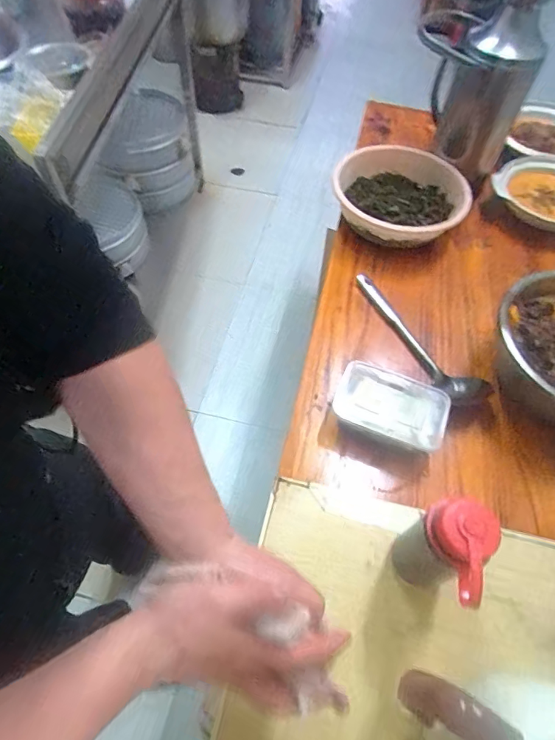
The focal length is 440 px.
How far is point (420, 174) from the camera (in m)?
0.95
